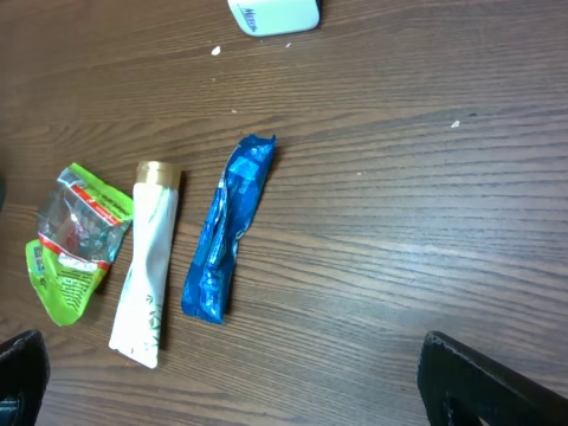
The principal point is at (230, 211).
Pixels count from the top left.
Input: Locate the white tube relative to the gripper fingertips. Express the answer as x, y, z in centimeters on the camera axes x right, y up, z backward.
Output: (-9.9, -9.5, -30.6)
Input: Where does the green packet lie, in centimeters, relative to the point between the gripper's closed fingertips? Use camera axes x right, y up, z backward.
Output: (-17.3, 3.1, -36.4)
